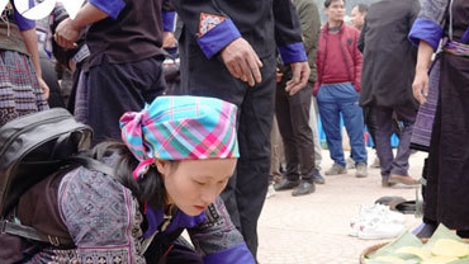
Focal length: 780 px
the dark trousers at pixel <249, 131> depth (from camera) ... 235 cm
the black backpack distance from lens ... 173 cm
